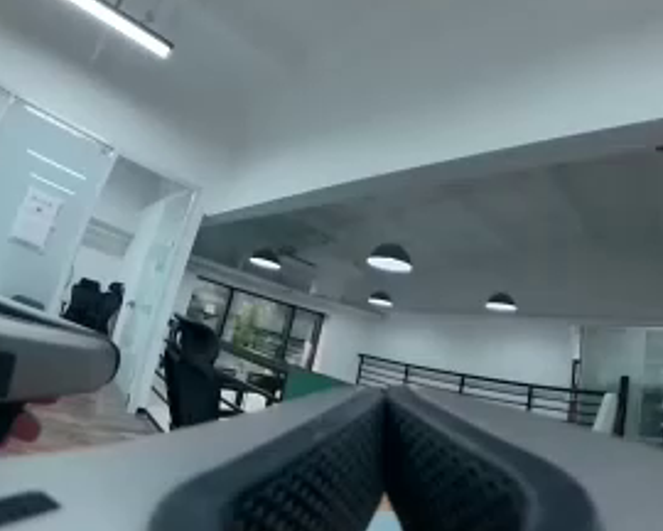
Along the camera's viewing axis, the spot at (x=325, y=45) is 3.05 m out.
Along the camera's viewing axis, the spot at (x=406, y=259) is 4.02 m out.
Along the camera's viewing axis, the spot at (x=268, y=50) is 3.14 m out.
Along the camera's viewing axis, the spot at (x=389, y=165) is 2.02 m out.
Along the camera's viewing axis, the spot at (x=251, y=188) is 3.34 m out.
